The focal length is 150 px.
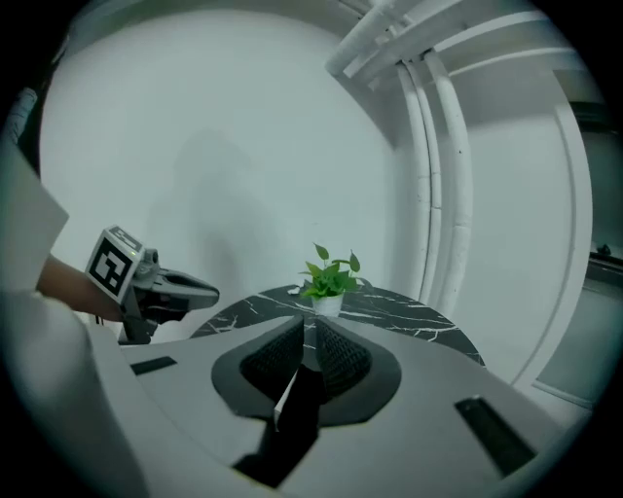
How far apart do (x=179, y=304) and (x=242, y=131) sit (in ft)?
2.184

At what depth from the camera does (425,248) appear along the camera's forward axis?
0.602 m

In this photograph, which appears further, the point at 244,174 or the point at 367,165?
the point at 367,165

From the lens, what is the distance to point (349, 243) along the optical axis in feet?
2.664

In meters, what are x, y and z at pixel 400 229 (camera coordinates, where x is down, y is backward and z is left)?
(-0.123, -0.904, -0.610)

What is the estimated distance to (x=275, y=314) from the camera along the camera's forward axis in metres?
0.468

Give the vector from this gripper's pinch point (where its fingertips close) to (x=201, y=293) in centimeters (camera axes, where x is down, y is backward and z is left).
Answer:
(1.5, -7.4, 15.4)

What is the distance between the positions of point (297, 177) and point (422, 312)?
0.741 metres

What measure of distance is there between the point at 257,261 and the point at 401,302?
618mm

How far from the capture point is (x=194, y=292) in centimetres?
17.2

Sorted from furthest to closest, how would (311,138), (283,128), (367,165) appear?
(367,165) → (311,138) → (283,128)

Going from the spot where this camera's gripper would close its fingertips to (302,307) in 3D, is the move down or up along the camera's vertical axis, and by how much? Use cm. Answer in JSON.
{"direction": "down", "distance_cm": 16.9}

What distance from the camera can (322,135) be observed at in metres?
0.642

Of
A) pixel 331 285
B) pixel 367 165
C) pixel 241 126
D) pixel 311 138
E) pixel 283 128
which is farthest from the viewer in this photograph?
pixel 367 165

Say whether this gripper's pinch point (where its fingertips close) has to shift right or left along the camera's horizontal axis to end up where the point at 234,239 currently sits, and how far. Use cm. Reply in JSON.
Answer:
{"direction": "left", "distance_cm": 30.7}

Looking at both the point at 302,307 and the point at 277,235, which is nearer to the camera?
the point at 302,307

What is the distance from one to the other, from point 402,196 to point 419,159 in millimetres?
335

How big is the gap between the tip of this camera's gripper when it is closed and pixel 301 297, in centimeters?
51.0

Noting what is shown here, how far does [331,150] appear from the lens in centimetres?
67.6

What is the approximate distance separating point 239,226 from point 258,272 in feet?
0.716

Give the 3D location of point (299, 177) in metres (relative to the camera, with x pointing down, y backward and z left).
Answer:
(-0.320, -0.636, 0.052)

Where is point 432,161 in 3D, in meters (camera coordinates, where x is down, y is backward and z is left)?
(-0.392, -0.502, -0.559)

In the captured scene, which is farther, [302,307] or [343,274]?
[302,307]

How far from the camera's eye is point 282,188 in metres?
0.616

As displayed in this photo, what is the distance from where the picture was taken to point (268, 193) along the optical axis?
593 millimetres

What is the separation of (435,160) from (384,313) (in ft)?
2.277

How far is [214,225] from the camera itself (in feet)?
1.695
